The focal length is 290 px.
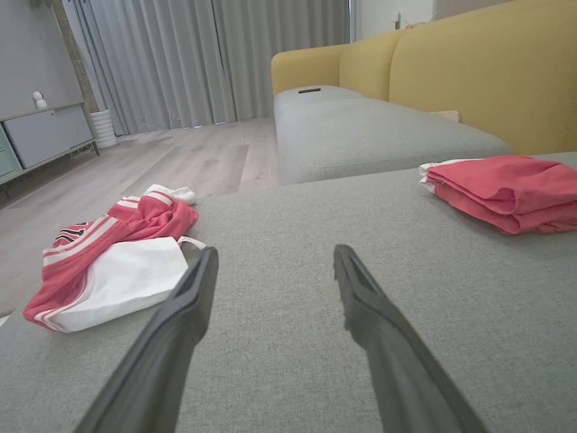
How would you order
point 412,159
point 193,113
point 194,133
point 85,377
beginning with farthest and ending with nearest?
point 193,113 > point 194,133 > point 412,159 > point 85,377

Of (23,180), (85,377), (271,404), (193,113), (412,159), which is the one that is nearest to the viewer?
(271,404)

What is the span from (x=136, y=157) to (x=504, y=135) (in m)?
2.66

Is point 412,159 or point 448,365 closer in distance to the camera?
point 448,365

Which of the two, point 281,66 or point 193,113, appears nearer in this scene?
point 281,66

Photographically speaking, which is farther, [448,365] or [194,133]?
[194,133]

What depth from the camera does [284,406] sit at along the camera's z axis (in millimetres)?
189

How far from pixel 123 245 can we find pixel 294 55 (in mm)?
2893

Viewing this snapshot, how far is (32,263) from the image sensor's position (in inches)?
43.62

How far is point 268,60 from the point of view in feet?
11.67

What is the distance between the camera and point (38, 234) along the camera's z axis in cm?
133.7

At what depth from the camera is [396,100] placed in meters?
1.59

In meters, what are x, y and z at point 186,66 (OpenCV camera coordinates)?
(-1.229, -1.803, 3.510)

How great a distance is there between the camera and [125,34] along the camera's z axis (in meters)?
3.33

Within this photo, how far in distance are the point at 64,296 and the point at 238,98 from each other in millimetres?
3819

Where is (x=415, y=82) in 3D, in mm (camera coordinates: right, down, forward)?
(571, -602, 1360)

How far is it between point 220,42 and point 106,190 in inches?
98.15

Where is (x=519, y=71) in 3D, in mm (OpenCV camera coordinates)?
(598, -377, 777)

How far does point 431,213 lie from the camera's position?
36.1cm

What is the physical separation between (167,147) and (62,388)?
2871 millimetres

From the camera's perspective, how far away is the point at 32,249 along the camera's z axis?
1.21 metres

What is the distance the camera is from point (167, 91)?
3.63 meters

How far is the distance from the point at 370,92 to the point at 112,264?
1.97 metres
